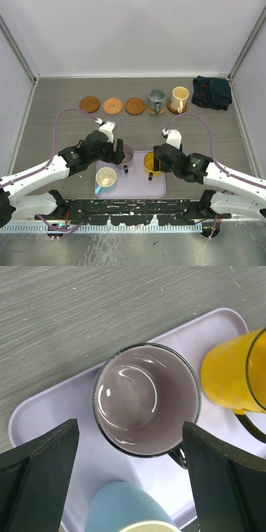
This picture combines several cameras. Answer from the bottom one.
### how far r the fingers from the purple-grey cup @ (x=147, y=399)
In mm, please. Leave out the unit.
103

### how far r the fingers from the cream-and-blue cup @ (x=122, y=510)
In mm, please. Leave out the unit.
73

